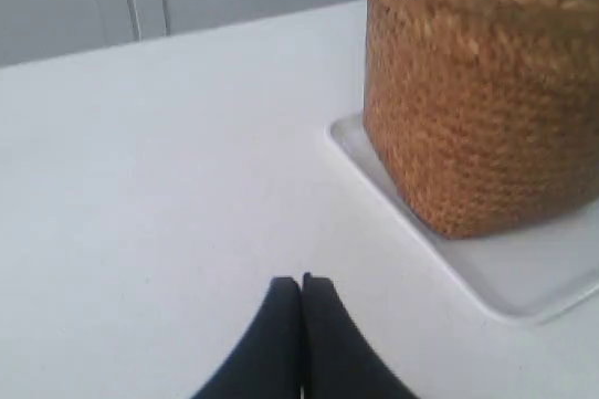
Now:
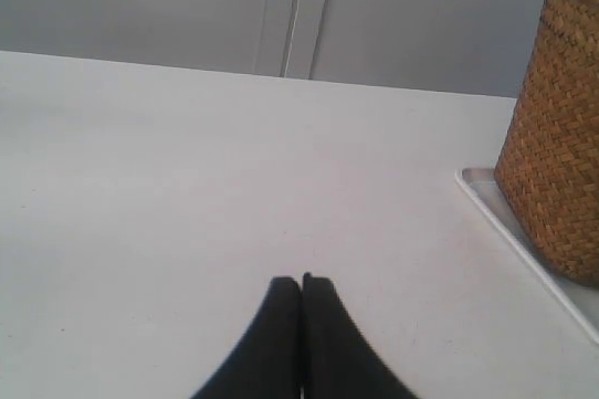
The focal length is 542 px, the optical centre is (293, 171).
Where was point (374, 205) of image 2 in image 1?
[246, 210]
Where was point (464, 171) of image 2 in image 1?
[333, 127]
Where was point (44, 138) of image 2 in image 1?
out of view
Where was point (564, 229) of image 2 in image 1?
[434, 198]
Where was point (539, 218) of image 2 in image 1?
[410, 187]
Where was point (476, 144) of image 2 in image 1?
[343, 75]
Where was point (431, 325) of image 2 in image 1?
hidden
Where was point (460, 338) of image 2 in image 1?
hidden
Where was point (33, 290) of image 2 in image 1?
out of view
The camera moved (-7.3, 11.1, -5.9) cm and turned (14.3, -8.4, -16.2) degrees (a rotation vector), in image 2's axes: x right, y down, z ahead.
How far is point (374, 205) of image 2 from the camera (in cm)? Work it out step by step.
In image 1: (246, 210)
Lens distortion: small
Corrected for the turn = (246, 210) rotated by (-14.3, 8.4, 16.2) degrees = (295, 345)
Disparity in y = 345 - 205 = 140 px
Pixels from centre = 345 - 171 = 174 px
Depth = (focal length * move down - pixels from centre * move ahead) / disparity = (542 * 11.1 - 174 * (-5.9)) / 140 = (6016.2 - (-1026.6)) / 140 = 7042.8 / 140 = 50.3 cm
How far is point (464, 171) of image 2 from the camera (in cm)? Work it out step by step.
In image 1: (333, 127)
Lens distortion: small
Corrected for the turn = (333, 127) rotated by (-14.3, 8.4, 16.2) degrees = (406, 287)
Disparity in y = 287 - 171 = 116 px
Pixels from centre = 287 - 171 = 116 px
Depth = (focal length * move down - pixels from centre * move ahead) / disparity = (542 * 11.1 - 116 * (-5.9)) / 116 = (6016.2 - (-684.4)) / 116 = 6700.6 / 116 = 57.8 cm
